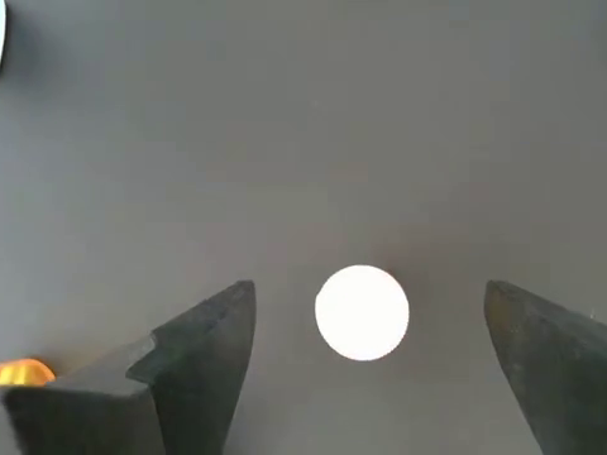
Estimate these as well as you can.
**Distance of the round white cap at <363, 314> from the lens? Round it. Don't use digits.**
twelve centimetres

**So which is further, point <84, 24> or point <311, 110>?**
point <84, 24>

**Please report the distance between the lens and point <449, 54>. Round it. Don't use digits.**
eighteen centimetres

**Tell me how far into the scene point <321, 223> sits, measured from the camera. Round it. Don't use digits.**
nineteen centimetres

